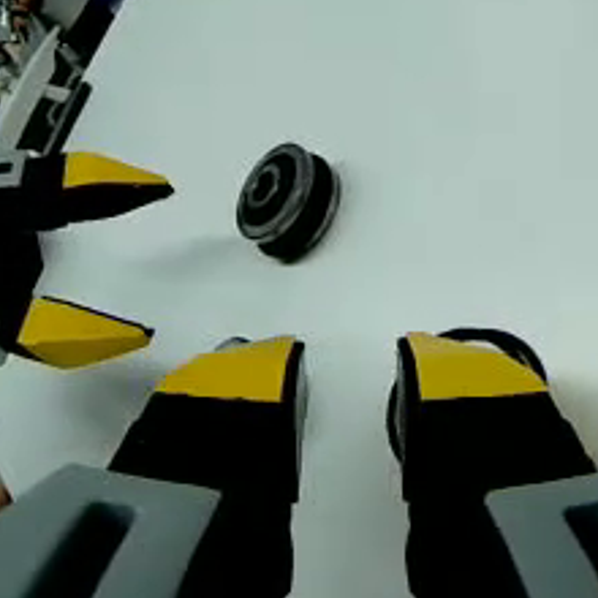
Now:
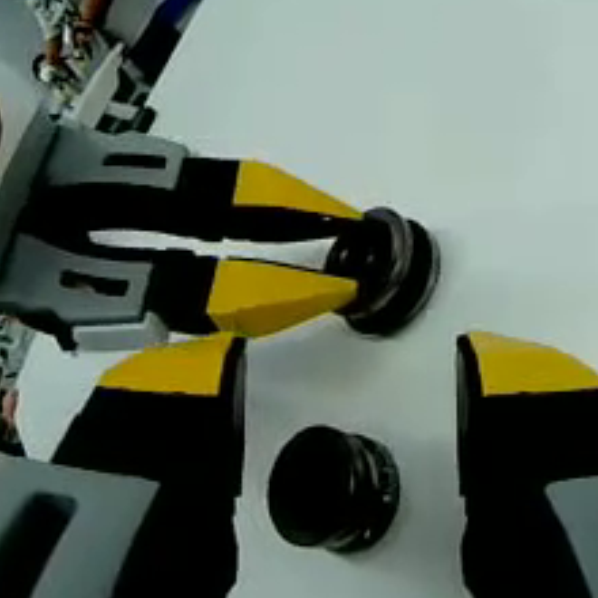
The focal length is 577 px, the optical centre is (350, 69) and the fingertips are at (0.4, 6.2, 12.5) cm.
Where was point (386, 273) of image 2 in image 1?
[290, 198]
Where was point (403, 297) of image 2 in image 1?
[305, 221]
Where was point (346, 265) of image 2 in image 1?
[255, 195]
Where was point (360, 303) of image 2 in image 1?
[269, 227]
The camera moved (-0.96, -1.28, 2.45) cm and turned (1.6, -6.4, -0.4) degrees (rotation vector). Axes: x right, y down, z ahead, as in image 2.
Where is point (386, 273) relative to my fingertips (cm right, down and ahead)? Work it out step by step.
Same point in image 1: (290, 198)
Lens distortion: too large to triangulate
Depth ≈ 17.7 cm
Right of the camera ≈ 1.2 cm
Down from the camera ≈ 6.5 cm
From the fingertips = (right, down, depth) - fingertips = (1.2, 6.5, 17.7) - (0.4, 6.2, 12.5) = (0.8, 0.3, 5.2) cm
Between the fingers? no
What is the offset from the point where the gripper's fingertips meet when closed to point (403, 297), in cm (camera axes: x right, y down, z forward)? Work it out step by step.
Same point in image 1: (305, 221)
Lens distortion: too large to triangulate
Depth ≈ 17.6 cm
Right of the camera ≈ 1.7 cm
Down from the camera ≈ 7.4 cm
From the fingertips = (right, down, depth) - fingertips = (1.7, 7.4, 17.6) - (0.4, 6.2, 12.5) = (1.3, 1.2, 5.1) cm
Between the fingers? no
